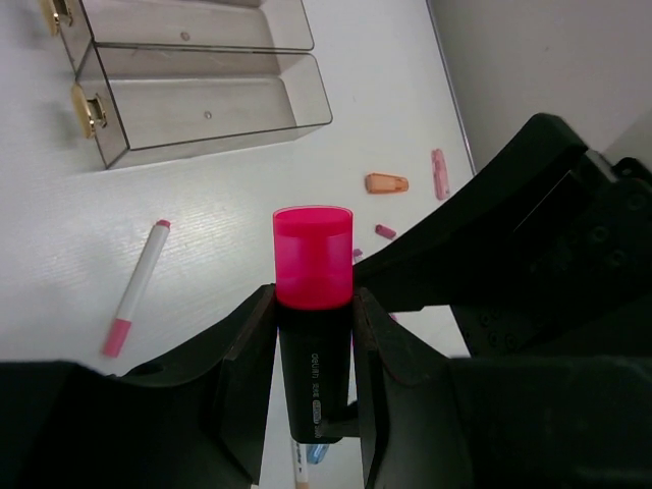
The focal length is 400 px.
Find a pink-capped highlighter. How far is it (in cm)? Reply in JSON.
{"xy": [159, 233], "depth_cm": 35.4}
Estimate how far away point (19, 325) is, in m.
0.29
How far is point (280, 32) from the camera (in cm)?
46.4
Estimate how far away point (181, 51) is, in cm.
37.9
